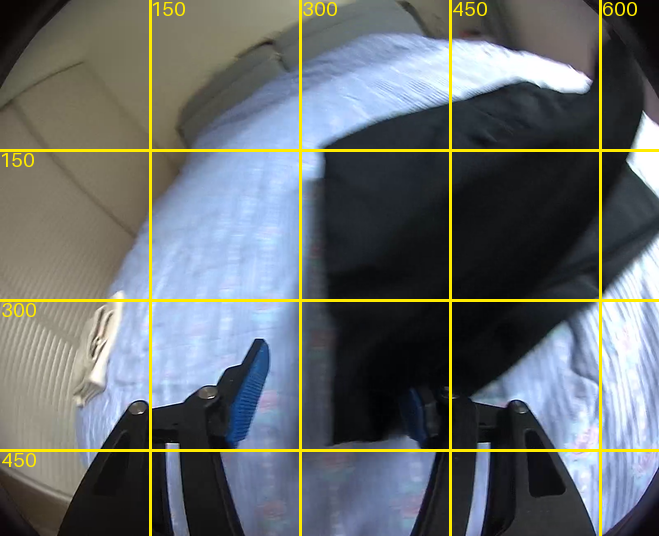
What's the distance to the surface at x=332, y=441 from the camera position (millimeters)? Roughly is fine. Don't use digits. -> one hundred twenty-eight millimetres
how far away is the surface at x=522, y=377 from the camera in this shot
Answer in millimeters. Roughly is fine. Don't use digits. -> ninety-seven millimetres
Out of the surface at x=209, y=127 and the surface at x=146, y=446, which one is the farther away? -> the surface at x=209, y=127
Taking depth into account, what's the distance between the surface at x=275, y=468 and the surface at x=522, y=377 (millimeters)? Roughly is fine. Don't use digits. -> one hundred sixty-three millimetres
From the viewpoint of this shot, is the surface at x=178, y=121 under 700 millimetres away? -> no
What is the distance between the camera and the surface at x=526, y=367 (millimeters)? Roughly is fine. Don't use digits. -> ninety-nine millimetres
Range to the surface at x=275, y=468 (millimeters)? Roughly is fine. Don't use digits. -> one hundred thirty-five millimetres
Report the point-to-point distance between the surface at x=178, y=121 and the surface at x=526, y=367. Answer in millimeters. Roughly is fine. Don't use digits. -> two thousand seventy-two millimetres
